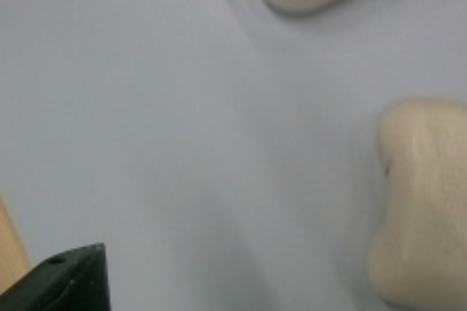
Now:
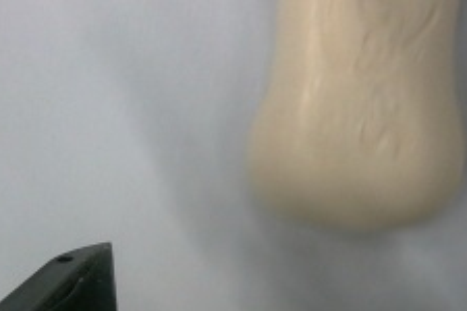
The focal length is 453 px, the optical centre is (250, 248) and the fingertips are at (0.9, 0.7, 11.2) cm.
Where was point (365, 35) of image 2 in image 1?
[445, 198]
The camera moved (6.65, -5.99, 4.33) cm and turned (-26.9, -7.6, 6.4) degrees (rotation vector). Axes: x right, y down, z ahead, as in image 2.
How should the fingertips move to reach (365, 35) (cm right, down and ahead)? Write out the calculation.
Same point in image 1: (445, 198)
Lens distortion: small
With the camera's turn undone = (445, 198) rotated by (26.9, 7.6, -6.4) degrees = (551, -99)
Disparity in x = 551 − 365 = 186 px
Pixels from centre = 551 − 250 = 301 px
Depth = (focal length × move right − pixels from centre × move ahead) ÷ disparity = (453 × 6.65 − 301 × 4.33) ÷ 186 = (3012.45 − 1303.33) ÷ 186 = 1709.12 ÷ 186 = 9.2 cm
Right of the camera = (x − centre x) × depth ÷ focal length = (365 − 250) × 9.2 ÷ 453 = 2.3 cm
Down from the camera = (y − centre y) × depth ÷ focal length = (35 − 248) × 9.2 ÷ 453 = -4.3 cm
Offset = (right, down, depth) − fingertips = (2.3, -4.3, 9.2) − (0.9, 0.7, 11.2) = (1.4, -5.0, -2.0) cm
Between the fingers? no
